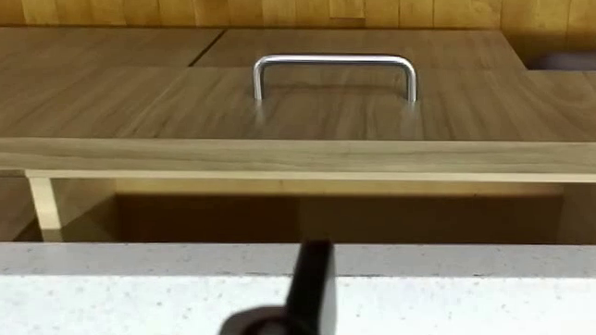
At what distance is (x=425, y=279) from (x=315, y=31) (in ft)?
2.60

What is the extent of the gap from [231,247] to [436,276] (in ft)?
0.39

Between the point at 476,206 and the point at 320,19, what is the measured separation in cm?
72.4

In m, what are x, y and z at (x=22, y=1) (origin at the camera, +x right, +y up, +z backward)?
(-0.452, 0.276, -1.217)

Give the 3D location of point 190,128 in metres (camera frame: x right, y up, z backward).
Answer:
(-0.062, 0.023, -0.411)

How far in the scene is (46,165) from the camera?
0.41 meters

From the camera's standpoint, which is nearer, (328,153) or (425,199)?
(328,153)

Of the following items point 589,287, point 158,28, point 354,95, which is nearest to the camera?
point 589,287

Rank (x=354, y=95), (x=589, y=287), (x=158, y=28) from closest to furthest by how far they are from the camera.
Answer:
(x=589, y=287) < (x=354, y=95) < (x=158, y=28)

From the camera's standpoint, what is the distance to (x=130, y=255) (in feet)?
1.29

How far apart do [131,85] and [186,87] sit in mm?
37

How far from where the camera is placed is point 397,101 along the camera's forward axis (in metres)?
0.45

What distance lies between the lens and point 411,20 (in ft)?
3.72

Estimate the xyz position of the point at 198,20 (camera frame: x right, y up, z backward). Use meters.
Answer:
(-0.163, 0.247, -1.189)

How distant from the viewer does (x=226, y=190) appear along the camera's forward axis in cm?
51.4

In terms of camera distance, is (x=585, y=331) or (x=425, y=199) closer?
(x=585, y=331)

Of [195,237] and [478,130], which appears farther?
[195,237]

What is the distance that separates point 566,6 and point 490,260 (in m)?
0.85

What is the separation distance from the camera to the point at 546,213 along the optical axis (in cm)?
49.0

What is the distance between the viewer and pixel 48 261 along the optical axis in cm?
39.1

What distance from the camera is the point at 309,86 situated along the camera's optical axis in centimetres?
47.6

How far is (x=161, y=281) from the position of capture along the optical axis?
37.2 centimetres

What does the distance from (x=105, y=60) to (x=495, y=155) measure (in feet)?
2.15
